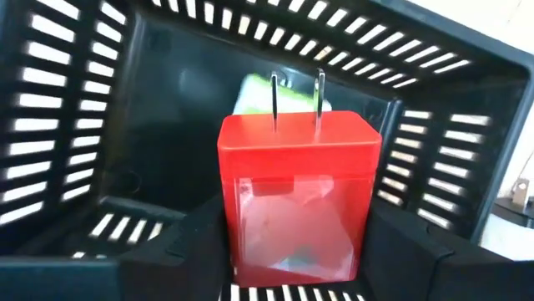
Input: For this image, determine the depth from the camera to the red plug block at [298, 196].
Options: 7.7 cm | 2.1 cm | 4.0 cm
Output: 7.7 cm
